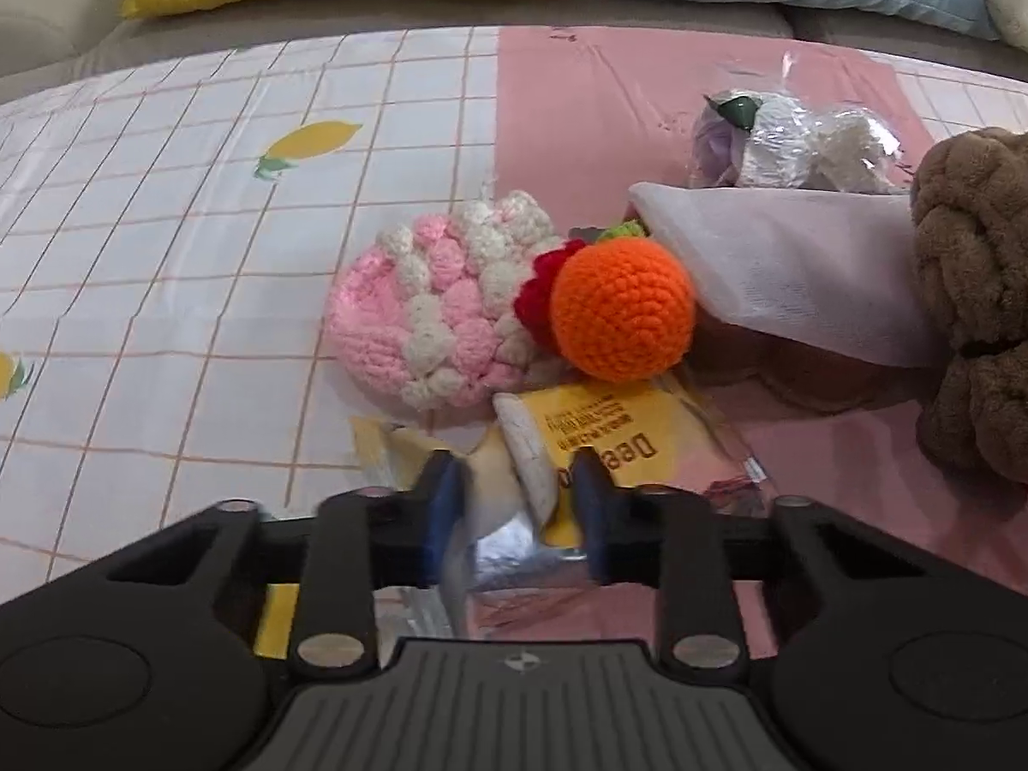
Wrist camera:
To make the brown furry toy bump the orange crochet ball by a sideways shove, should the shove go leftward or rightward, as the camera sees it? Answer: Leftward
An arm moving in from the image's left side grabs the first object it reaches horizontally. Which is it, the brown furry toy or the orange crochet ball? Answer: The orange crochet ball
